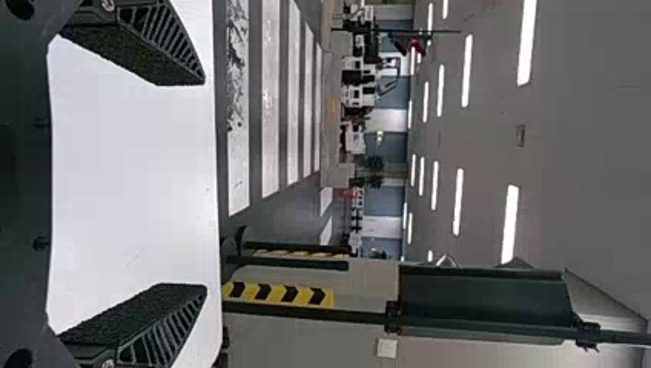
Checking the spot at pixel (513, 154) against the spot at pixel (277, 348), the farther from the camera turns out to be the spot at pixel (513, 154).
Along the camera's viewing axis, the spot at pixel (324, 112) is 6.73 metres out.
Seen from the camera, the spot at pixel (605, 195) lies at a depth of 2.37 metres.
The direct distance between the spot at pixel (277, 348) and the spot at pixel (605, 195) works out to 2.59 metres.
